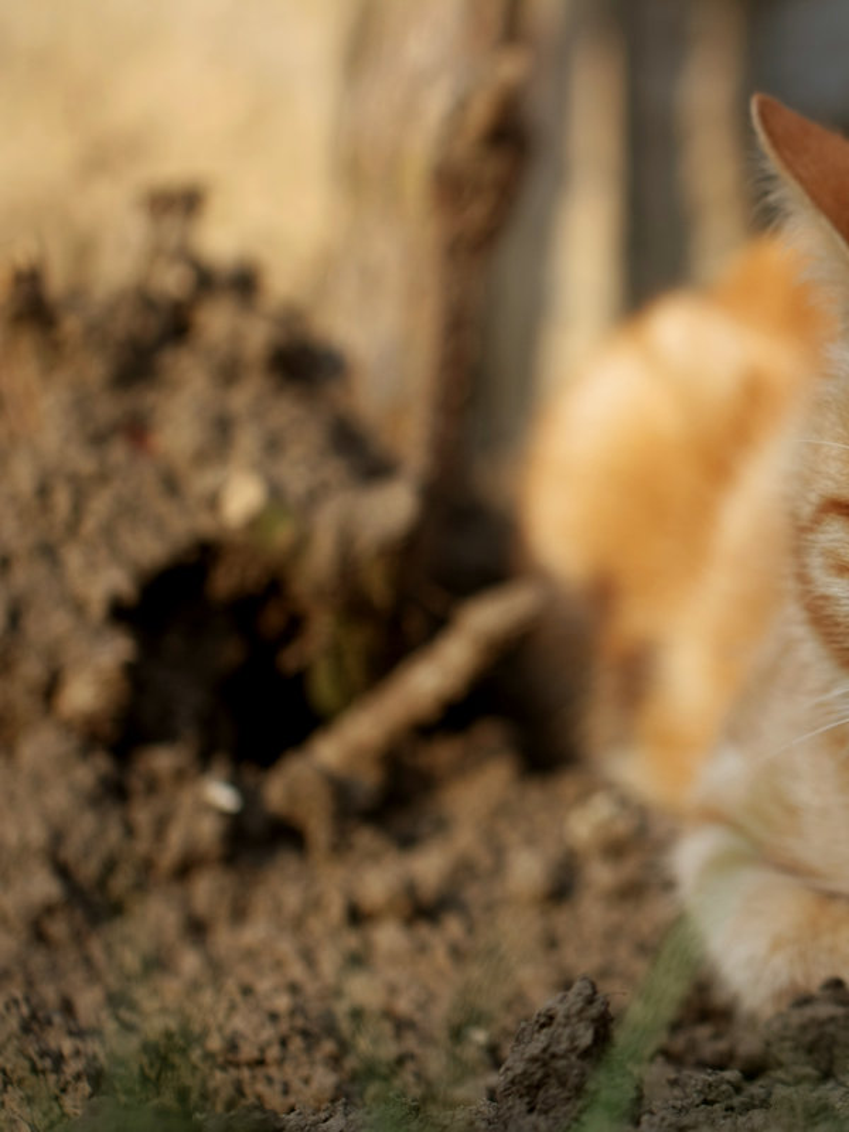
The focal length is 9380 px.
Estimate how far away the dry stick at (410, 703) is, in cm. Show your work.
Edges: (521, 578), (296, 828)
Physical size ~ 6.5 cm
Apparent size = sqrt((521 - 296)**2 + (828 - 578)**2) = 336 px
Depth = focal length * physical size / apparent size = 9380 * 6.5 / 336 = 181.5 cm
